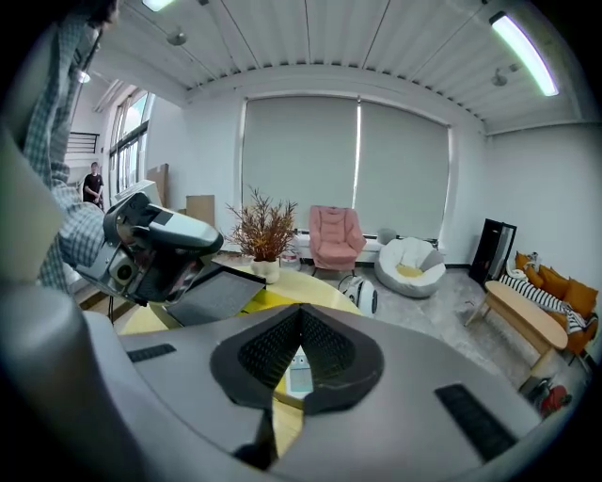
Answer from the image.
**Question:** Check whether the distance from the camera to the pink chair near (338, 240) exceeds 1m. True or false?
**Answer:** True.

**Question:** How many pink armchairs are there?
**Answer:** There is one pink armchair.

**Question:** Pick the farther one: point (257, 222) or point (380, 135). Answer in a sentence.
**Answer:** Of point (257, 222) and point (380, 135), the one sitting further away is point (380, 135).

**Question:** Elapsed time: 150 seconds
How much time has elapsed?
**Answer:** 150 seconds

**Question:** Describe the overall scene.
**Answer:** A gripper with dark jaws is held over a round yellow table in a bright room with white walls. Behind the table are a potted plant with reddish-brown stems, a pink armchair and a white beanbag-like seat in front of large covered windows. On the right is a wooden table beside a seat with orange cushions, and a person stands far off on the left.

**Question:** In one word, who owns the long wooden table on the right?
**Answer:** Unknown

